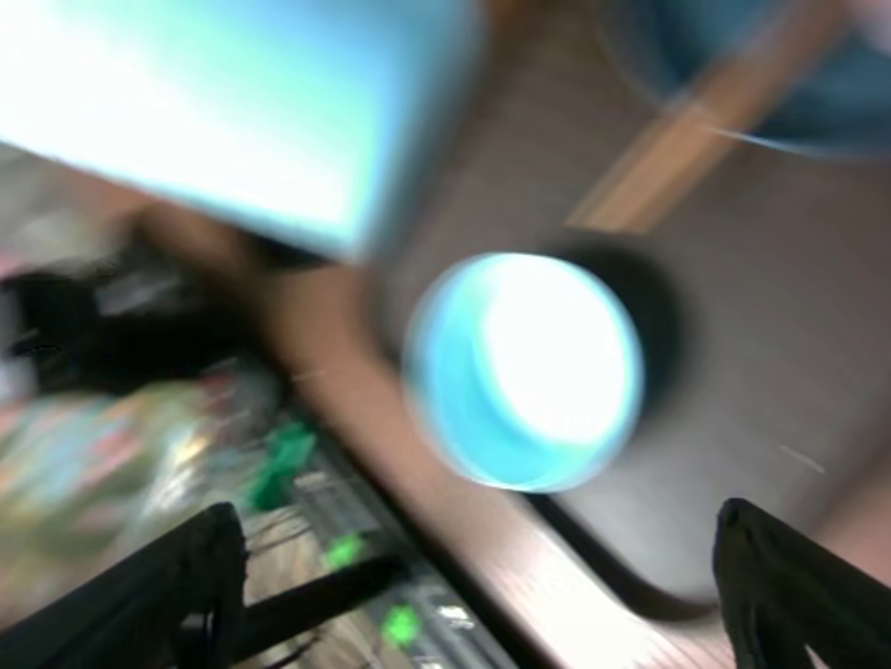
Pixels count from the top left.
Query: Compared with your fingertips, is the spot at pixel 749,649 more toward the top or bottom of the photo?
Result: The spot at pixel 749,649 is nearer the bottom of the photo than the fingertips.
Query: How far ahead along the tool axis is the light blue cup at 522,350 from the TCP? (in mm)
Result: 247 mm or so.
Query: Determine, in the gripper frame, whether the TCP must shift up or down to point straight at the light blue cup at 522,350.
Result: It's down.
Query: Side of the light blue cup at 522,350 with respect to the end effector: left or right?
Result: Going by the photo, right.
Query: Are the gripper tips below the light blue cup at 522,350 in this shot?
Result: Yes.
